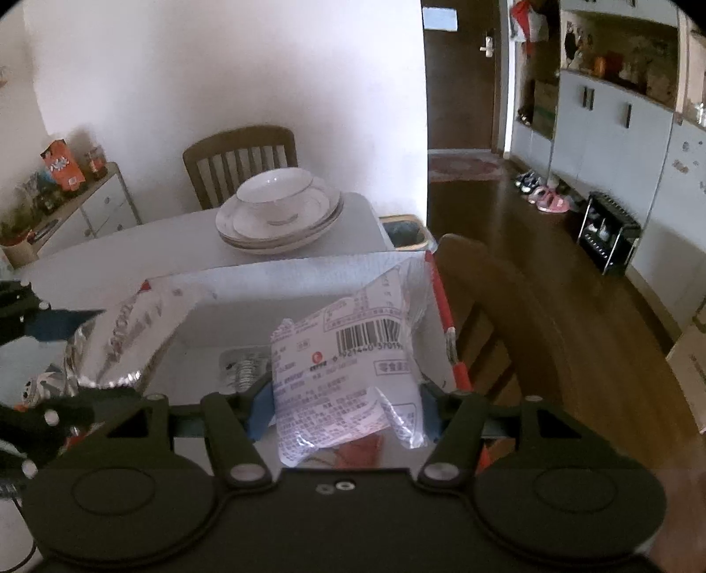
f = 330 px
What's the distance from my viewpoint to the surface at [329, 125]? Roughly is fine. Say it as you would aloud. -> One hundred ten centimetres.
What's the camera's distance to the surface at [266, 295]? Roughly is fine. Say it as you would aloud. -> Thirty centimetres.
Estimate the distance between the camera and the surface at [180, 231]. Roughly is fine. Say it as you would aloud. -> Fifty-eight centimetres.
